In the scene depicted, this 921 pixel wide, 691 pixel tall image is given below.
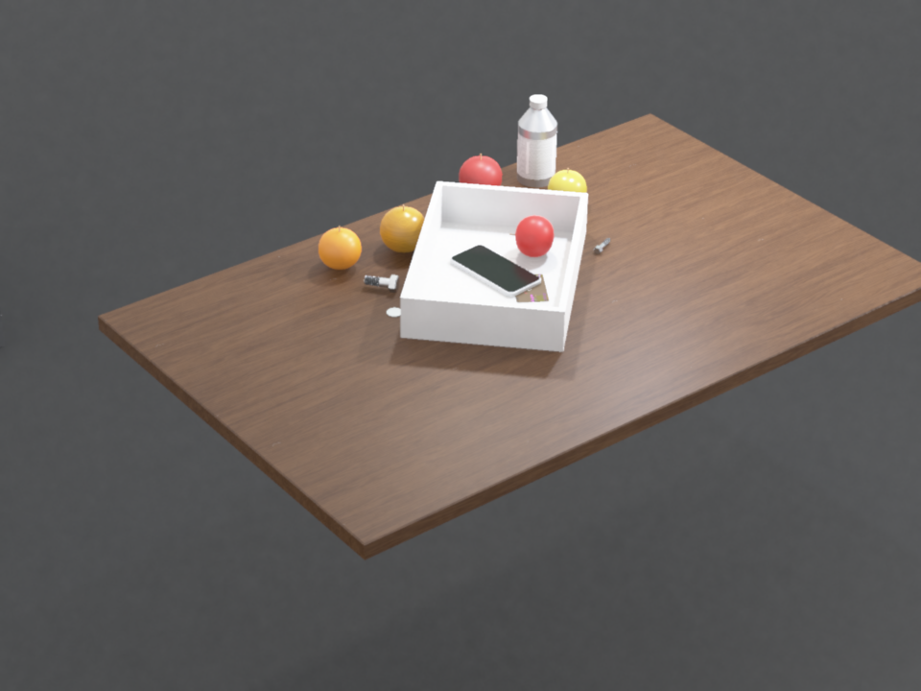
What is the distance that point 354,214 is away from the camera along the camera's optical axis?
17.990ft

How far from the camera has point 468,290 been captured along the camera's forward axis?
3.568 meters

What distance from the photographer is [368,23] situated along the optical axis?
6433 mm

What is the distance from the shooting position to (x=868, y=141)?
19.169ft

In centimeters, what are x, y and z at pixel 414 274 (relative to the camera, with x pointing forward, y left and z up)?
(347.6, 7.3, 11.5)

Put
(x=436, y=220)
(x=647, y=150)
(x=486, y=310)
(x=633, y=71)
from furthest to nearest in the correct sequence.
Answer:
(x=633, y=71)
(x=647, y=150)
(x=436, y=220)
(x=486, y=310)

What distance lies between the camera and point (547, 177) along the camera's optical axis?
386.2cm

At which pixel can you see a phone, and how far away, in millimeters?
[495,270], 3605 millimeters

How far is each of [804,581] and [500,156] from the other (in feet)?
6.040

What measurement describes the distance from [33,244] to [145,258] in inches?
11.46

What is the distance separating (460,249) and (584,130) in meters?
2.267

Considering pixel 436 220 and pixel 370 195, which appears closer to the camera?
pixel 436 220

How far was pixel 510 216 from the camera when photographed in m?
3.730

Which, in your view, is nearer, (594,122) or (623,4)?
(594,122)

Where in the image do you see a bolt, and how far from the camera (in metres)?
[384,282], 3.559 metres

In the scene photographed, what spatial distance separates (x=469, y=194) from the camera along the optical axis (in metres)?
3.718

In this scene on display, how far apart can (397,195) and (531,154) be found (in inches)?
69.30

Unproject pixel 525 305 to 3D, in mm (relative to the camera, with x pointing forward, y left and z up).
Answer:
(3395, -101, 62)

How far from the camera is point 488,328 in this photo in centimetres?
341.9
